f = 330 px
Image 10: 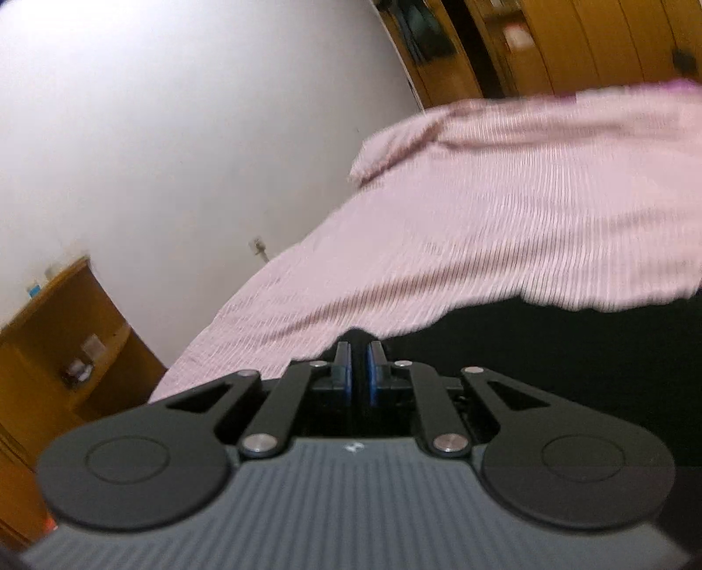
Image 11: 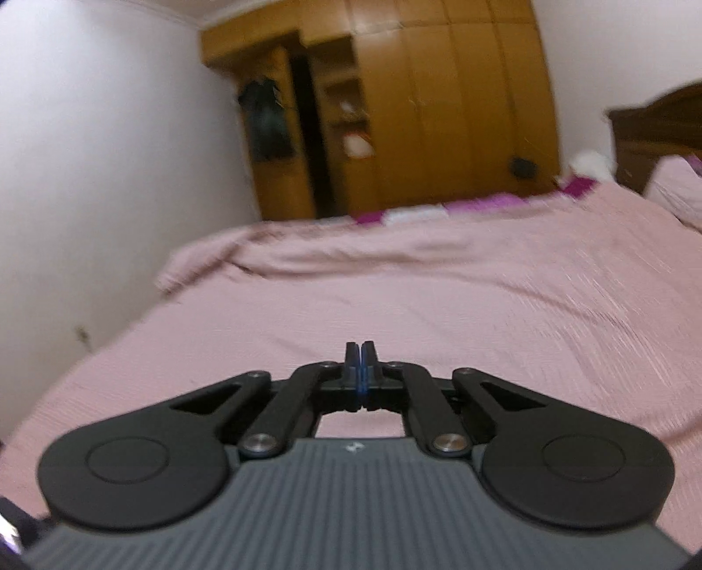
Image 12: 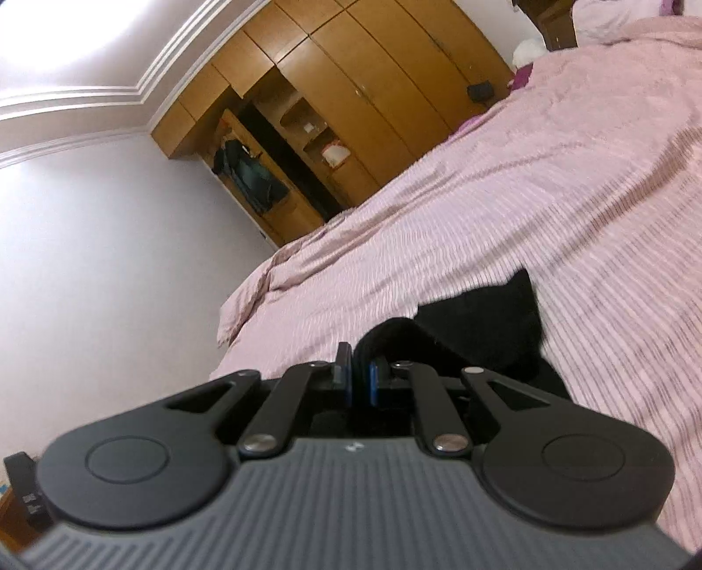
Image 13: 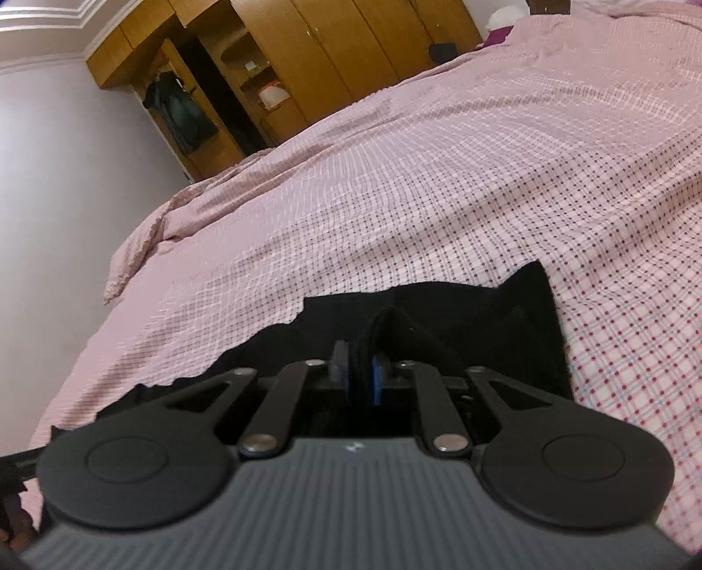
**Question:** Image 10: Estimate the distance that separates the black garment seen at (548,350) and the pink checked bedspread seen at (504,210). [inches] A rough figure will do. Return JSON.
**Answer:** {"value_in": 13}

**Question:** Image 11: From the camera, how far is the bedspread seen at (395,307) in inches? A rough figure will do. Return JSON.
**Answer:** {"value_in": 27}

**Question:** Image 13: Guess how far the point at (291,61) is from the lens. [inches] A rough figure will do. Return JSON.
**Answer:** {"value_in": 83}

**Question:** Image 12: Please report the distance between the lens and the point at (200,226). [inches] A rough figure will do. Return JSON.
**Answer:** {"value_in": 110}

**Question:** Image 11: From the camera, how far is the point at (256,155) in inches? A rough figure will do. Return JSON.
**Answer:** {"value_in": 115}

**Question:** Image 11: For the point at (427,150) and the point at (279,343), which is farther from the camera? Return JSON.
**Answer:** {"value": "point at (427,150)"}

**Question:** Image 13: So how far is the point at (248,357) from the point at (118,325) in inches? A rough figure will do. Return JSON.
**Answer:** {"value_in": 23}

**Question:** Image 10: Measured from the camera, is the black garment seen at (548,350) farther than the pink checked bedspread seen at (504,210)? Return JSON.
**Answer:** {"value": false}

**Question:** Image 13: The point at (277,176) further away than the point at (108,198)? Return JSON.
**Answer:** {"value": false}

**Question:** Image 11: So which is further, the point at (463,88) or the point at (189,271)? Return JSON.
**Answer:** {"value": "point at (463,88)"}

